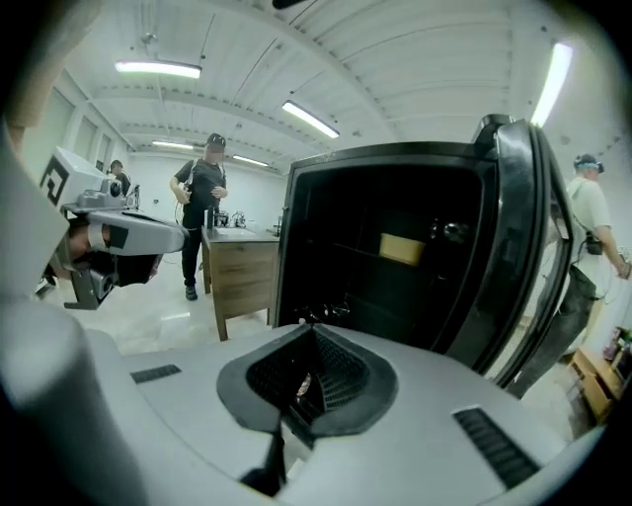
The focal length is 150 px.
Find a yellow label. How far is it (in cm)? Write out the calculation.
Location: (402, 246)
Edge pixels: (380, 245), (421, 254)
Apparent span = √((421 - 380)² + (254 - 245)²) = 42 px
Physical span ≈ 9.3 cm
Depth = focal length × physical span / apparent span = 150 × 9.3 / 42 = 33.2 cm
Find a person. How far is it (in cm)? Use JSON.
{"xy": [199, 211], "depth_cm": 115.9}
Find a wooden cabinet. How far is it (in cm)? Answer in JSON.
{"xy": [242, 272], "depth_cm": 89.9}
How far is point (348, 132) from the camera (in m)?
2.659
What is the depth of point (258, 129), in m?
2.847
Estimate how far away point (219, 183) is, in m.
1.250
